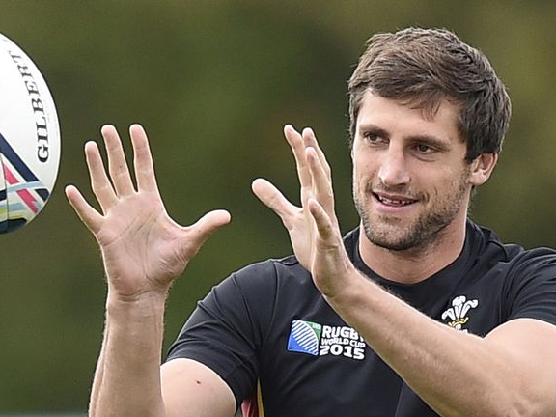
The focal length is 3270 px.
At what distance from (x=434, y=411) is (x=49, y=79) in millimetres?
19870

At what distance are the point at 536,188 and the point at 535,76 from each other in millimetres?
1137

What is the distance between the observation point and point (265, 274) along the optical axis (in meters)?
11.8

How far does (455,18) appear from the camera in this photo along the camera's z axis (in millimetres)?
31324

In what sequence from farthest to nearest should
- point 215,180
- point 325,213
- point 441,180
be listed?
point 215,180, point 441,180, point 325,213

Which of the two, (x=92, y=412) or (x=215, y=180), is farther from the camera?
(x=215, y=180)

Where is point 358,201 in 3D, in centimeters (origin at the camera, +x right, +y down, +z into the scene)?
(28, -3, 1142)

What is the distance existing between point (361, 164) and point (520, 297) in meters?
0.72

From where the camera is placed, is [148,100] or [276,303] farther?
[148,100]

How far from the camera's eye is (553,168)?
3116cm

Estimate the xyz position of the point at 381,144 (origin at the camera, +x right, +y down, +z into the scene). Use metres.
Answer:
(0.36, -0.22, 11.35)

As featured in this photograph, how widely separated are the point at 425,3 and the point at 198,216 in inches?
126

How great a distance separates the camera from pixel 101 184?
10.3 metres

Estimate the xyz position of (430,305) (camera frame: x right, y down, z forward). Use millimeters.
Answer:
(539, 344, 11597)

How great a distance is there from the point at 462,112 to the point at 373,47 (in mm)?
647

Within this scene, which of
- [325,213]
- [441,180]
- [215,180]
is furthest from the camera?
[215,180]

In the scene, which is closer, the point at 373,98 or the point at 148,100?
the point at 373,98

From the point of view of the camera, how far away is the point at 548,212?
30.9 metres

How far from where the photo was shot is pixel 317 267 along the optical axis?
32.0 ft

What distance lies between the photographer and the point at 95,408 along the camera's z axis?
35.1 feet

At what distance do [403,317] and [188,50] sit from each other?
71.2ft

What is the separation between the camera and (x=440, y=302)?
38.0 feet

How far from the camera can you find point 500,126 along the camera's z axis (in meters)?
12.0
